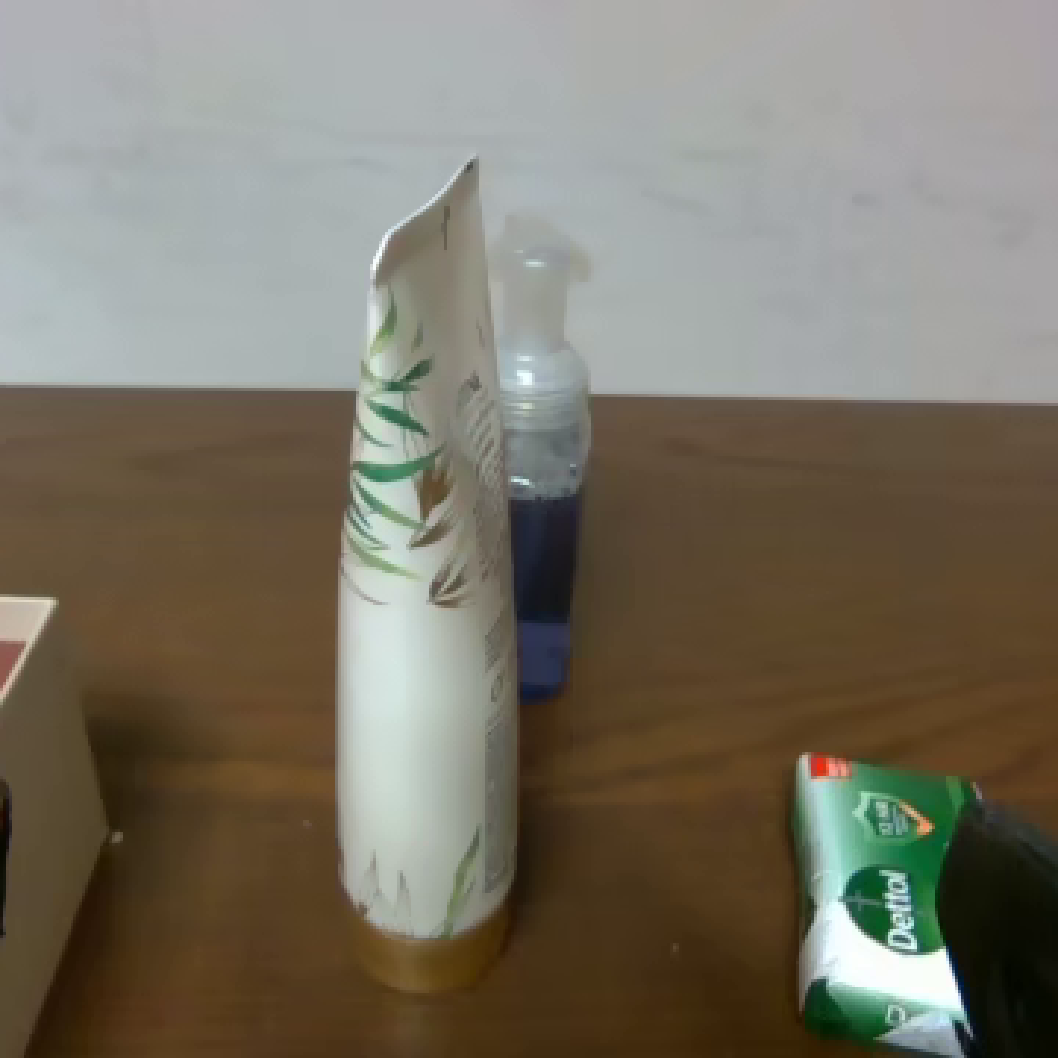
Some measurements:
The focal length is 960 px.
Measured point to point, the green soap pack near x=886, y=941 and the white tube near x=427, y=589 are 162 millimeters apart.
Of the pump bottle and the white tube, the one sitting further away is the pump bottle.
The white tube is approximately 38 millimeters in width.
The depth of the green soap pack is 250 millimeters.
